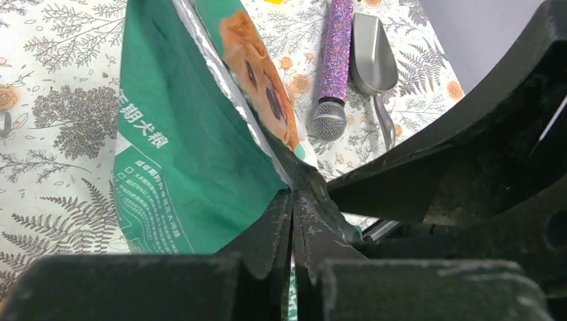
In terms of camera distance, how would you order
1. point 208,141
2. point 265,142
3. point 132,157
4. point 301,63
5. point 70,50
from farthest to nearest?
point 301,63 > point 70,50 > point 132,157 > point 208,141 > point 265,142

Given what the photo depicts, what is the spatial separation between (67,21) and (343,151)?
40.5 cm

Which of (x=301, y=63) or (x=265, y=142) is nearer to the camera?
(x=265, y=142)

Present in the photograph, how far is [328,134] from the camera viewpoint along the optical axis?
504mm

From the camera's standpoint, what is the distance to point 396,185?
0.14 m

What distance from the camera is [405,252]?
10.7cm

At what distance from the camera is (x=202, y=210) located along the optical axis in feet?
0.56

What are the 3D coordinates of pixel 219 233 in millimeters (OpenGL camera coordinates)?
(-30, -34, -171)

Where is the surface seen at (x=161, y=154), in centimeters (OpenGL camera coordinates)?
(-5.8, 0.3, -17.3)

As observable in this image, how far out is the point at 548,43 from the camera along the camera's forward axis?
0.276 ft

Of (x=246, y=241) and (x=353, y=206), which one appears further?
(x=353, y=206)

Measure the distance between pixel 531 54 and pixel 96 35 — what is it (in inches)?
18.93

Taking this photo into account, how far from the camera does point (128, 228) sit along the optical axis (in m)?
0.21

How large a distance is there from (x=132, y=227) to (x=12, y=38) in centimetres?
35.2

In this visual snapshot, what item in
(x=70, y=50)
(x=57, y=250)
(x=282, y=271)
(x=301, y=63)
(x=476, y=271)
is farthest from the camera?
(x=301, y=63)

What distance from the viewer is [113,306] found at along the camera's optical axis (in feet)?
0.10

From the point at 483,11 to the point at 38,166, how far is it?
733mm

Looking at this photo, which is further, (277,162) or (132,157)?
(132,157)

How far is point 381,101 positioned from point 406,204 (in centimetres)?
43.7

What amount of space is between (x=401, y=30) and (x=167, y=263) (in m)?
0.70

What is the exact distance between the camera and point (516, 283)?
0.03 meters

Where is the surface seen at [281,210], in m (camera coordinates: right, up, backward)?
(-0.001, -0.016, -0.117)

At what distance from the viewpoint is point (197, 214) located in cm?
17.3
